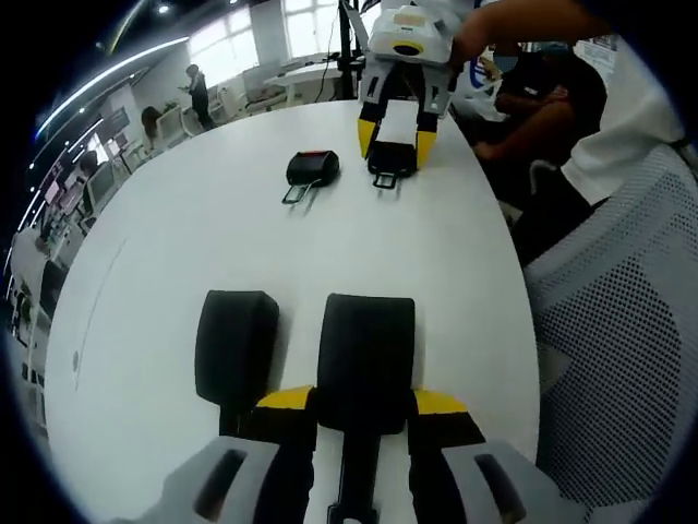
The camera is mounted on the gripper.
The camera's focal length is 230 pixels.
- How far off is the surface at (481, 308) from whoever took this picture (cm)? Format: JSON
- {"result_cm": 15.0}
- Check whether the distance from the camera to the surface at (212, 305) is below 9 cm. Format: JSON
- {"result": false}
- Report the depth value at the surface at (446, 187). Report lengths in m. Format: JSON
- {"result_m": 0.223}
